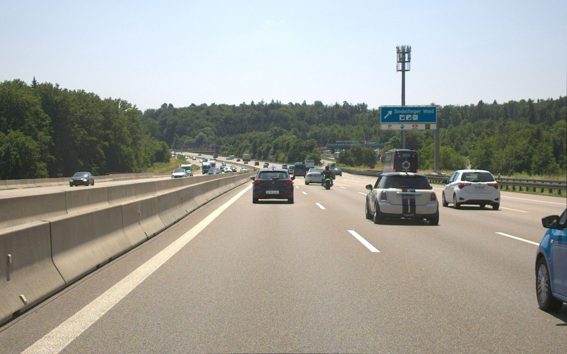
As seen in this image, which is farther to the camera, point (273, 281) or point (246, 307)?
point (273, 281)

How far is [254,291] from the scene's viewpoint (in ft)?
40.5

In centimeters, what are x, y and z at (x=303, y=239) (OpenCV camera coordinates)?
(45, 137, 2093)

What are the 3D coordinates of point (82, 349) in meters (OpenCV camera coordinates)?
(-1.65, 1.45, 8.41)

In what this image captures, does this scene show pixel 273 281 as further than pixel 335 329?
Yes

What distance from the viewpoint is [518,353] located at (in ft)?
27.5

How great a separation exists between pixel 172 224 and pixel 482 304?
45.6 ft

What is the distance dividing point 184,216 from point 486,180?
13367 mm

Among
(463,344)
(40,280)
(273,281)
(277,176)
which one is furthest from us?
(277,176)

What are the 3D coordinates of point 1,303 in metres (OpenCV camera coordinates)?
(-2.63, 1.21, 9.51)

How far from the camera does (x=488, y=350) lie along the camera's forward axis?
857 centimetres

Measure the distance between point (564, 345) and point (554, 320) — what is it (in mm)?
1510

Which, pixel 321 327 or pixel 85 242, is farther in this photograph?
pixel 85 242

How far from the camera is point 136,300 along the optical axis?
11.5 m

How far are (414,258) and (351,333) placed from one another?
304 inches

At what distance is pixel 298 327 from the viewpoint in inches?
385

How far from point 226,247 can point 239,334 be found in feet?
31.8

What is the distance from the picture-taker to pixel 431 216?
25.2 m

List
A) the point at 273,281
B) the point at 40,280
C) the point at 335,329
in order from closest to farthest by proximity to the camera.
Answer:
the point at 335,329
the point at 40,280
the point at 273,281

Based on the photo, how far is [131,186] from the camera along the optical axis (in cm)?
3289

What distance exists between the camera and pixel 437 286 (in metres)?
13.0

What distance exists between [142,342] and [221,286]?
4.09 meters

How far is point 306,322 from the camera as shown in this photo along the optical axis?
995cm
